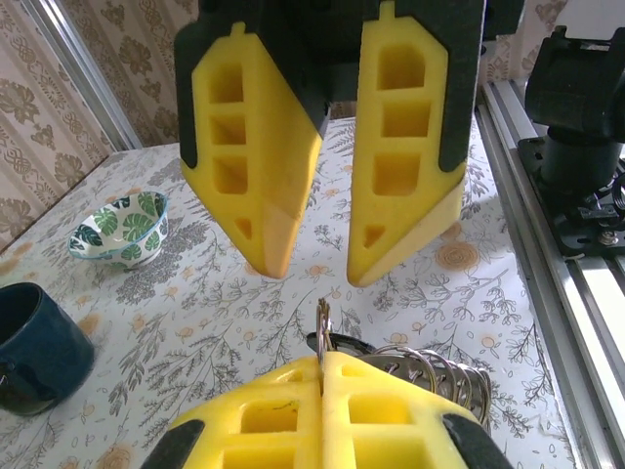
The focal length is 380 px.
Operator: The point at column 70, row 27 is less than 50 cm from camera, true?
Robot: No
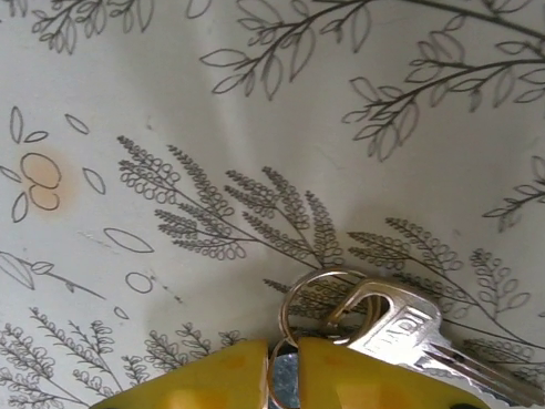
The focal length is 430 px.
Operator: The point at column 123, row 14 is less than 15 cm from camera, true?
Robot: Yes
